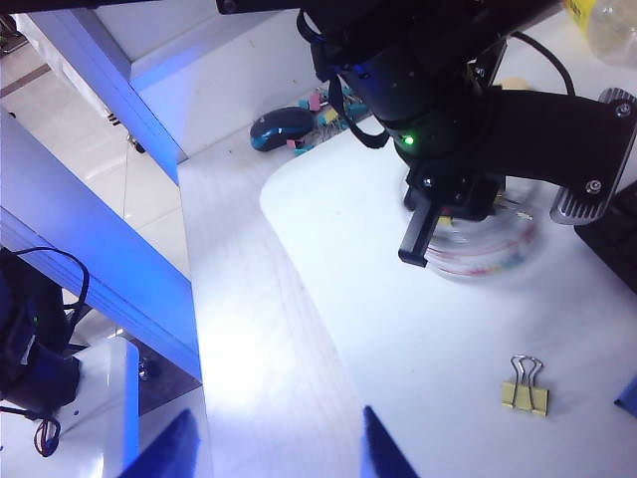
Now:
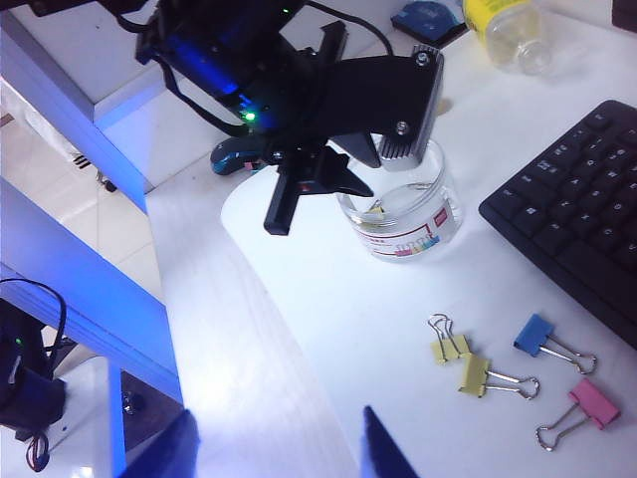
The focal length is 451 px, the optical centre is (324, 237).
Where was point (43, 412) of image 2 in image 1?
[55, 394]
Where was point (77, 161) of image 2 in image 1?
[110, 118]
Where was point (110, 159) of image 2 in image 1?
[144, 123]
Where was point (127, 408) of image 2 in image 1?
[142, 374]
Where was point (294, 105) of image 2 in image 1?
moved
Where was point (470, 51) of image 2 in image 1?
[562, 35]
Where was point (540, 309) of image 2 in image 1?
out of view
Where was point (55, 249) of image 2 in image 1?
[80, 213]
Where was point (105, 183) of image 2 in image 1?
[135, 144]
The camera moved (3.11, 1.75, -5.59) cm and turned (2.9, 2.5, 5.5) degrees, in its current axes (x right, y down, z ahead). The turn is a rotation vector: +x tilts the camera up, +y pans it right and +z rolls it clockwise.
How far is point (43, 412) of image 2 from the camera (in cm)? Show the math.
Same point in image 1: (55, 394)
Lens distortion: small
Without the rotation = (55, 394) rotated by (-2.9, -2.5, -5.5) degrees = (40, 452)
Shift in y = 452 - 412 = 40 px
Pixels from centre = 452 - 237 = 215 px
Depth = (focal length * move down - pixels from centre * move ahead) / shift = (451 * 1.75 - 215 * (-5.59)) / 40 = (789.25 - (-1201.85)) / 40 = 1991.1 / 40 = 49.8 cm
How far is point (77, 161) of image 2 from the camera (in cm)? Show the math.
Same point in image 1: (110, 118)
Lens distortion: small
Without the rotation = (110, 118) rotated by (-2.9, -2.5, -5.5) degrees = (78, 162)
Shift in x = 78 - 77 = 1 px, too small to triangulate
Estimated depth ≈ 279.7 cm
